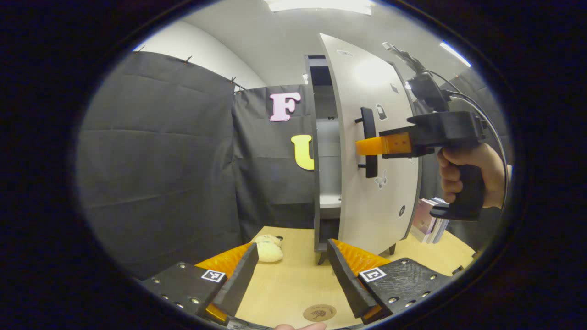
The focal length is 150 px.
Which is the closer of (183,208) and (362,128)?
(362,128)

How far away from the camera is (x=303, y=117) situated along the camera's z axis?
3.841 ft

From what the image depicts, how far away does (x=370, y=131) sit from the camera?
9.99 inches

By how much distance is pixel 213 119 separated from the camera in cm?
95.7

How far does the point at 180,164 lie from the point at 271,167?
66.7cm

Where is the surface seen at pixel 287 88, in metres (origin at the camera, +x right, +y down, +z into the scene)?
(-0.042, -0.835, 1.193)

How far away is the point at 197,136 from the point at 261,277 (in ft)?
3.217

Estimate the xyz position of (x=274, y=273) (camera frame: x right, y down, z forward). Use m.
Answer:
(-0.070, 0.488, 0.440)

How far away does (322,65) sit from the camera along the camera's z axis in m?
0.435

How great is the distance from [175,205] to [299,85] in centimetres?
147.2

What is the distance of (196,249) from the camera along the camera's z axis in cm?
68.1

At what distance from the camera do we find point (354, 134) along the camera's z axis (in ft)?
0.912

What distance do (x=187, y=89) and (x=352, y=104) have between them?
104.3 cm

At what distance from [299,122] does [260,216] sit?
0.945 metres

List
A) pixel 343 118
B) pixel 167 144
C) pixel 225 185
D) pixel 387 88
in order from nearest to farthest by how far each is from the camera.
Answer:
pixel 343 118
pixel 387 88
pixel 167 144
pixel 225 185

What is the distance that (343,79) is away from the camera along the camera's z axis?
28.8 centimetres

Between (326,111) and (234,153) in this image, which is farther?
(234,153)

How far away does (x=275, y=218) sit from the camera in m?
1.140

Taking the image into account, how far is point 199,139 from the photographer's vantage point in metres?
0.843

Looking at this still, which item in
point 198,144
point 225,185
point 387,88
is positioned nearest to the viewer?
point 387,88

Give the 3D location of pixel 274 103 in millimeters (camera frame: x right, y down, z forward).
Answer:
(-159, -646, 1197)

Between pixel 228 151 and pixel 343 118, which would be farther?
pixel 228 151

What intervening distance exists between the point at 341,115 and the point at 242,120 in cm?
107.5
